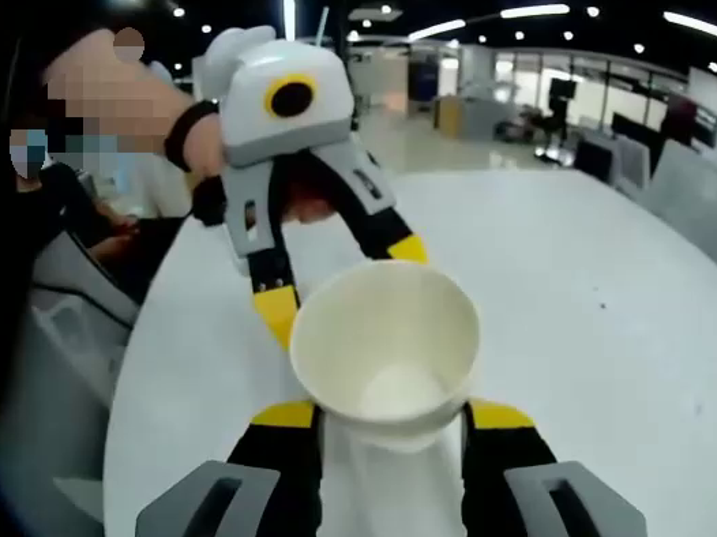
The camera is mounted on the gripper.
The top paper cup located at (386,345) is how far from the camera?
5.3 inches
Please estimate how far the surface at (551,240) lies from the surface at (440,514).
16.9 inches
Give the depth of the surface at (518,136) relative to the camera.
160.8 inches
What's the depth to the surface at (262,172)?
6.5 inches
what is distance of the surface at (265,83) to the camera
4.6 inches
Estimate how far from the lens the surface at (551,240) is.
15.7 inches
